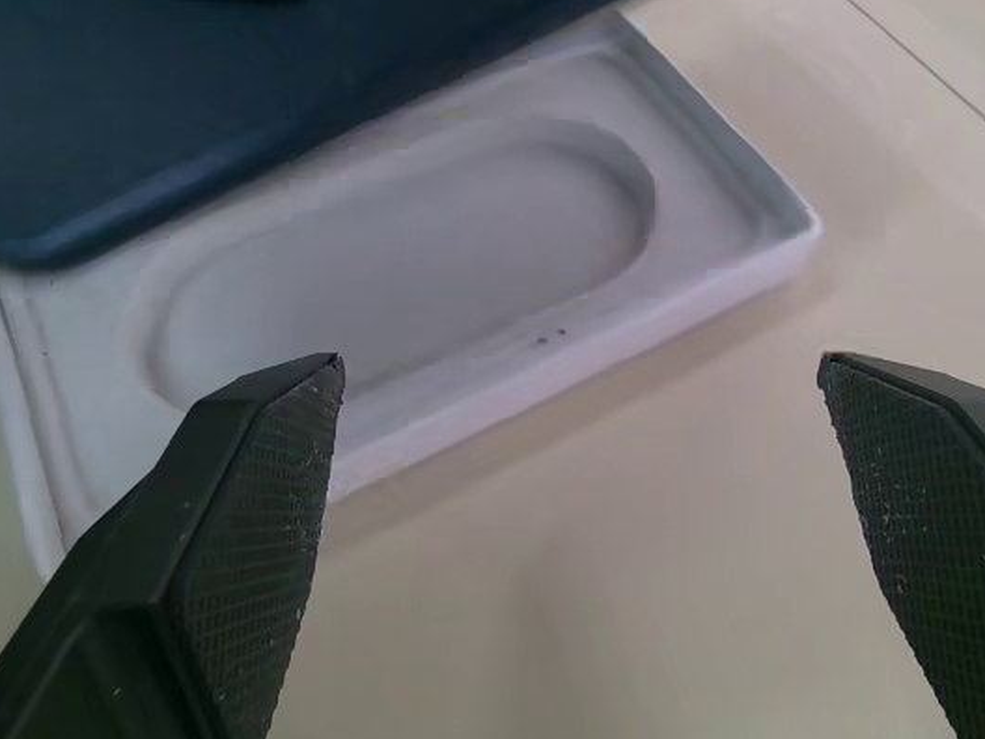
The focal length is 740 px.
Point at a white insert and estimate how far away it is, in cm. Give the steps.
Pixel: (530, 226)
Endpoints: (11, 447), (749, 146)
Span in the image = √((749 − 11)² + (447 − 146)²) = 797 px
Real span ≈ 20.0 cm
Depth = focal length × real span / span in the image = 740 × 20.0 / 797 = 18.6 cm
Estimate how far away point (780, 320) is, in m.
0.180
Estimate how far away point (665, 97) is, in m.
0.223
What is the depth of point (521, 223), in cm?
19.6
